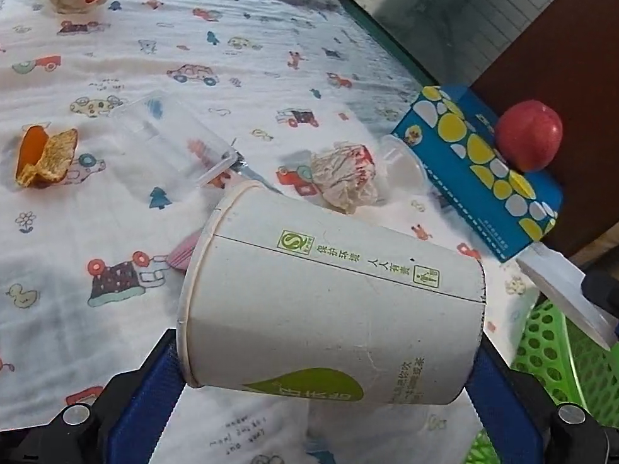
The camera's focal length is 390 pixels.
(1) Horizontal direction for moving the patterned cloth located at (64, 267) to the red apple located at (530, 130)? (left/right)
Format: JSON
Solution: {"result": "right"}
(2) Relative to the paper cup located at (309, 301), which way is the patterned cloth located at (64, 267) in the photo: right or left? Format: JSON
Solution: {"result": "left"}
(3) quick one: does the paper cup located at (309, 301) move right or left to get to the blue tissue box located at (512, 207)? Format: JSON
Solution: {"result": "right"}
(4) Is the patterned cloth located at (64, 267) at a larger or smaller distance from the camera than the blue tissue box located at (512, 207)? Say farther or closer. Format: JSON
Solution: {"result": "closer"}
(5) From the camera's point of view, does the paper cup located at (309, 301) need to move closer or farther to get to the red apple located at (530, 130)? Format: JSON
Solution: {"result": "farther"}
